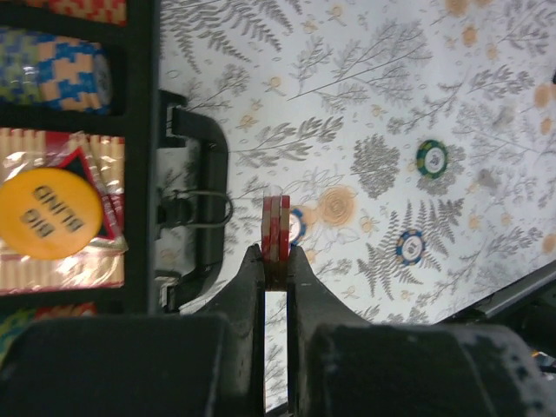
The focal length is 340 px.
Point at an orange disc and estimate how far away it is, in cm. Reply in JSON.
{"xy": [50, 208], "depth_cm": 17.5}
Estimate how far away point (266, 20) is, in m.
0.279
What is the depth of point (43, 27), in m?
0.181
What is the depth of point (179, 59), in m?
0.258
